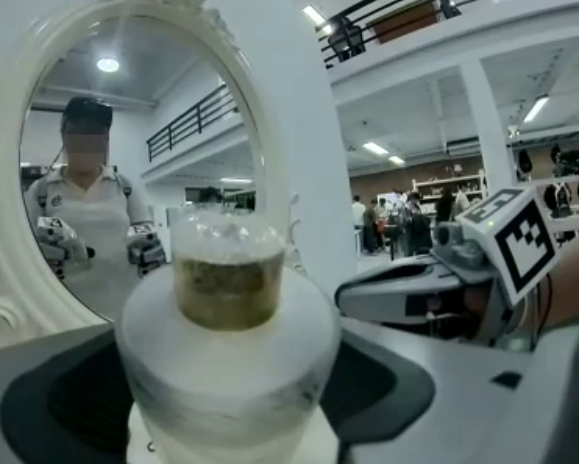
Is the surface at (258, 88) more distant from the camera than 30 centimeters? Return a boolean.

True

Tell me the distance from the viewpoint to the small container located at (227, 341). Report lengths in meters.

That's 0.082 meters.

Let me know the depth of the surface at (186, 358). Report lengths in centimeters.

Its depth is about 7.6 centimeters.

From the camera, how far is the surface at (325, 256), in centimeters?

About 73.9 centimeters from the camera.

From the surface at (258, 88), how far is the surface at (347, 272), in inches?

Around 27.6 inches, point to point.

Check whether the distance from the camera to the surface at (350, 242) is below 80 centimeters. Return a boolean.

False

